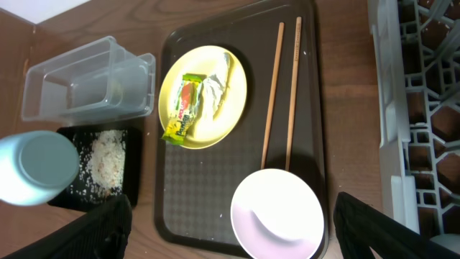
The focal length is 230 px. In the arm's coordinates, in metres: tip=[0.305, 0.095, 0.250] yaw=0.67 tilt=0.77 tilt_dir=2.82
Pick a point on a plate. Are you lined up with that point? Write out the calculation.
Plate: pixel (277, 219)
Where the gripper would land if it went straight down: (311, 188)
Gap right in the image ~ -0.056 m
Gap up in the image ~ -0.045 m
Image right, in the arm's axes = (cos(yaw), sin(yaw)) = (cos(0.67), sin(0.67)) = (0.784, 0.621)
Image up, in the arm's axes = (-sin(yaw), cos(yaw)) = (-0.621, 0.784)
Move = gap right * image right + gap up * image up = -0.056 * (0.784, 0.621) + (-0.045) * (-0.621, 0.784) = (-0.016, -0.070) m
Target = tip + move = (0.305, 0.095) + (-0.016, -0.070) = (0.289, 0.025) m
Length of the move = sqrt((-0.016)**2 + (-0.070)**2) = 0.072 m
Lined up (within 0.02 m)? 0.072 >= 0.02, so no
